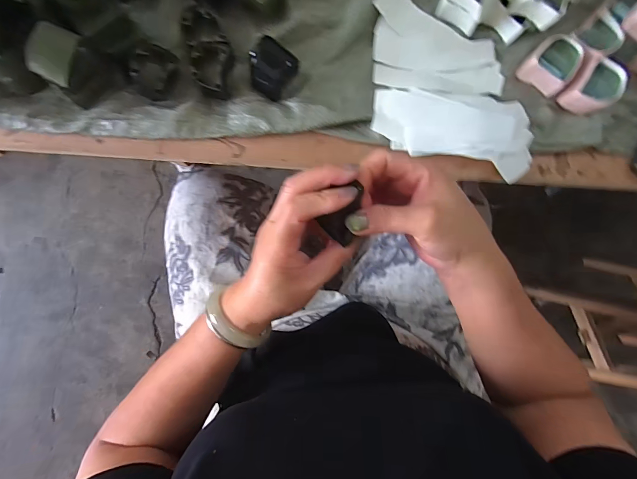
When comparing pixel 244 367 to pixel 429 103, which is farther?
pixel 244 367

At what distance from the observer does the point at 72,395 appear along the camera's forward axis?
100.1 cm

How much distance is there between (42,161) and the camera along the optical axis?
0.994 metres

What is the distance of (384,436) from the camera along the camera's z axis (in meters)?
0.316

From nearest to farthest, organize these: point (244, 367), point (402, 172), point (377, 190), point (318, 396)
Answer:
point (402, 172)
point (377, 190)
point (318, 396)
point (244, 367)

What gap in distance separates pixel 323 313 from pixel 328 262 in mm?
190

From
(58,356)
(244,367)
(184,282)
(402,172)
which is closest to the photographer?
(402,172)

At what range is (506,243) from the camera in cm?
109.8

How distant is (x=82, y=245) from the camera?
3.369 ft

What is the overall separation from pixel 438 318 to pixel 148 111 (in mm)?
454

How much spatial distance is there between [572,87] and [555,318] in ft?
2.849

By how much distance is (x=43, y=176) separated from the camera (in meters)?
1.002

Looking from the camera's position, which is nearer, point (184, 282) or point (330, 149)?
point (330, 149)

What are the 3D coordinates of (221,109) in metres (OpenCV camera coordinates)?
(-0.106, -0.141, 0.353)

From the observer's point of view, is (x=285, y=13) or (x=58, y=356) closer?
(x=285, y=13)

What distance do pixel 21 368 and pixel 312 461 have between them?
45.40 inches

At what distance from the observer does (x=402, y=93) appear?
351mm

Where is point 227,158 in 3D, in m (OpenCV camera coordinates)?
(-0.100, -0.089, 0.358)

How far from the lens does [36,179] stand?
100.0 cm

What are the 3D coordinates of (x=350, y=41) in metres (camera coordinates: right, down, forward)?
(0.035, -0.219, 0.360)

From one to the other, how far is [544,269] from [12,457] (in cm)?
180.7

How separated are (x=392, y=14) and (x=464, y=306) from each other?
315mm

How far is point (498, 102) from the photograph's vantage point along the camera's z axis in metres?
0.356
